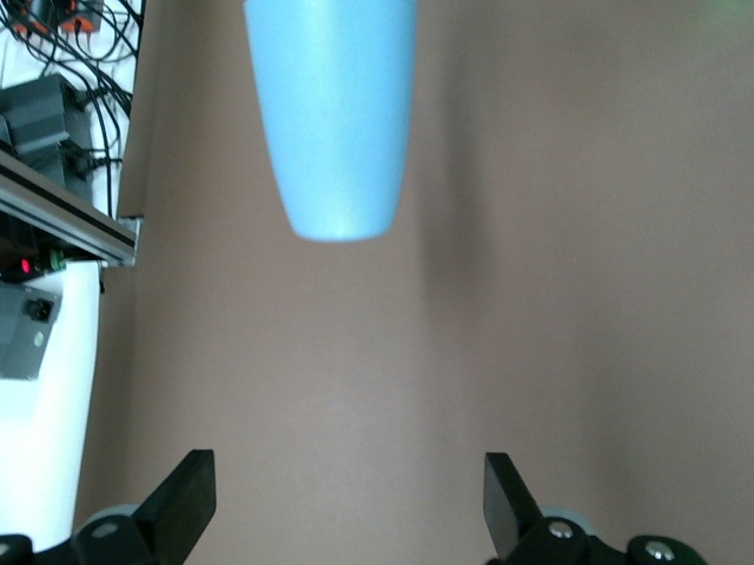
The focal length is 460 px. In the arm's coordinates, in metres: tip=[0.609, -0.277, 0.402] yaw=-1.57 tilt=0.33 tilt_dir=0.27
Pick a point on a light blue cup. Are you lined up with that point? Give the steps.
Light blue cup: pixel (333, 59)
Going straight down, the gripper lands at: (405, 414)
Offset right in the picture ≈ -0.008 m
Offset up in the picture ≈ 0.172 m
Picture right, in the arm's axes = (cos(yaw), sin(yaw)) = (cos(-1.57), sin(-1.57)) = (0.001, -1.000)
Picture up, in the arm's axes = (-sin(yaw), cos(yaw)) = (1.000, 0.001)
Move = offset right × picture right + offset up × picture up = -0.008 × (0.001, -1.000) + 0.172 × (1.000, 0.001) = (0.172, 0.008) m
New position = tip + move = (0.609, -0.277) + (0.172, 0.008) = (0.781, -0.269) m
Length of the move = √(0.172² + 0.008²) = 0.172 m
Lined up (within 0.02 m)? 0.172 ≥ 0.02, so no
